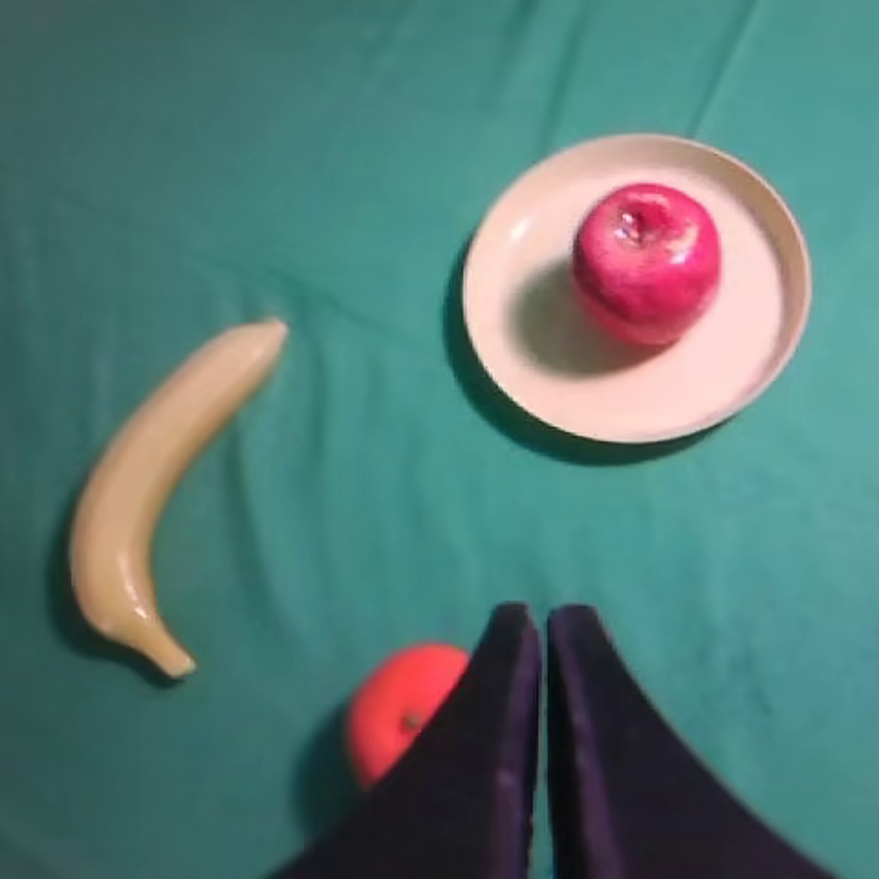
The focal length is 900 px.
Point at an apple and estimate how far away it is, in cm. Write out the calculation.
Position in the image: (645, 257)
Opposite edges: (646, 184), (646, 345)
Span in the image = 345 − 184 = 161 px
Actual span ≈ 8.1 cm
Depth = focal length × actual span / span in the image = 900 × 8.1 / 161 = 45.3 cm
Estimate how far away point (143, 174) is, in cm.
59.8
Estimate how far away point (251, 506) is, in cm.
49.7
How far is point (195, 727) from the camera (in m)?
0.456
